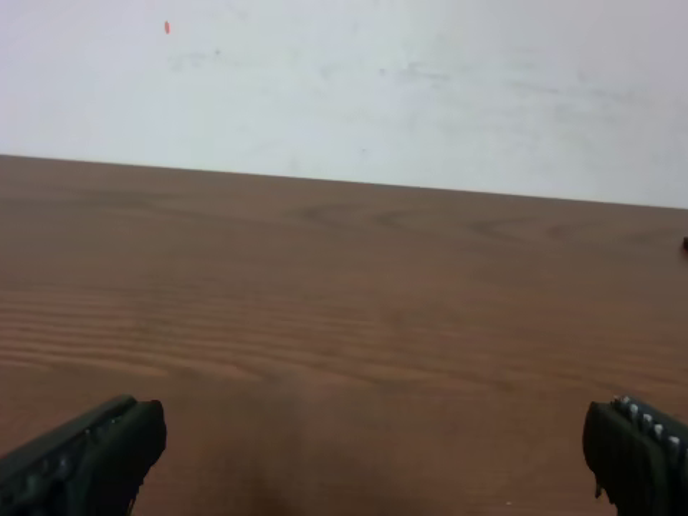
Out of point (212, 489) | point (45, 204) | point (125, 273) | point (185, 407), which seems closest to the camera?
point (212, 489)

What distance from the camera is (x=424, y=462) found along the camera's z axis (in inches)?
10.64

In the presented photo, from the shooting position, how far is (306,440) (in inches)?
11.03

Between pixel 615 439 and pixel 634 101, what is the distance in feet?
1.98

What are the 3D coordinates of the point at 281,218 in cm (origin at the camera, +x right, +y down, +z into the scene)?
(-6.7, -4.3, 51.7)

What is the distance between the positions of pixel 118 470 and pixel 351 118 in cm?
53.0

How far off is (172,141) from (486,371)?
0.47m

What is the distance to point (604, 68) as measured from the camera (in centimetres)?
53.2

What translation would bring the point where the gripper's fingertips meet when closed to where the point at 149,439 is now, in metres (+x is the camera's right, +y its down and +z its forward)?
(-0.047, 0.004, 0.005)

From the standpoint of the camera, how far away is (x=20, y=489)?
6.6cm

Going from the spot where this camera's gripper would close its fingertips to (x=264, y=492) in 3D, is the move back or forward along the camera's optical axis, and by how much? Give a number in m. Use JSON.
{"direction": "forward", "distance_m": 0.157}

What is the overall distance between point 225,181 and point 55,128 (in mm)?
214

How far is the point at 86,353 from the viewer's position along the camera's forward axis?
33.3cm

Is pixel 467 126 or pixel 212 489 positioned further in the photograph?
pixel 467 126

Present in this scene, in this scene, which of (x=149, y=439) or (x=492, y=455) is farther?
(x=492, y=455)

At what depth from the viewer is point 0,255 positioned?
1.399 feet

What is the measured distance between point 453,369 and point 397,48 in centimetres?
37.6

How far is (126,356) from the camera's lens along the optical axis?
333 mm

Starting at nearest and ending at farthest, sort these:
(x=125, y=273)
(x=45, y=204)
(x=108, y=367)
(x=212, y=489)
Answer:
(x=212, y=489) < (x=108, y=367) < (x=125, y=273) < (x=45, y=204)

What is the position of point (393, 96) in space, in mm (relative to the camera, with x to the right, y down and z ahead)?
(60, -194, 557)

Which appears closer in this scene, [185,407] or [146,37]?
[185,407]

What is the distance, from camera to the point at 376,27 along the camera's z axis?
520 millimetres

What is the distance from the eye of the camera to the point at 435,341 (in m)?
0.36

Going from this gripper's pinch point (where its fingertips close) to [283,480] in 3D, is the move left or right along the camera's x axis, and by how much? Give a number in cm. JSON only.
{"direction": "left", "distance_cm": 3.9}

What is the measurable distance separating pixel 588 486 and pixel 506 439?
0.05 m

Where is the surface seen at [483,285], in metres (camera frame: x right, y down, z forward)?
(0.131, 0.026, 0.427)

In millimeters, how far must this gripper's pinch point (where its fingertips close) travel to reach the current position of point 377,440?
203
